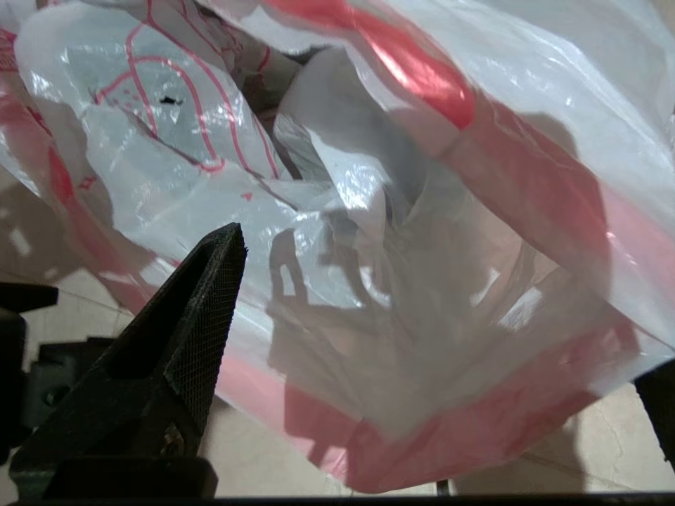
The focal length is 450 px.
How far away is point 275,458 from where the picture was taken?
1.579ft

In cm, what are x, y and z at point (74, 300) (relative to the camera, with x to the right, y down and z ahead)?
(-29.3, 5.4, 53.2)

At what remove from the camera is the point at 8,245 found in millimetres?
548

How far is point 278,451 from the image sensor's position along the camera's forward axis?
1.584ft

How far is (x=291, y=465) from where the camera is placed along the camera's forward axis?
1.571 feet

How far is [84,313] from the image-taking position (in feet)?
1.74

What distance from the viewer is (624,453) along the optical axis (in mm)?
413

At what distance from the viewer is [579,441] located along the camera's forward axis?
0.42 m

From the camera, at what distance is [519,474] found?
43.7 centimetres

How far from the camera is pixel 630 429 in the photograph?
41.3 centimetres
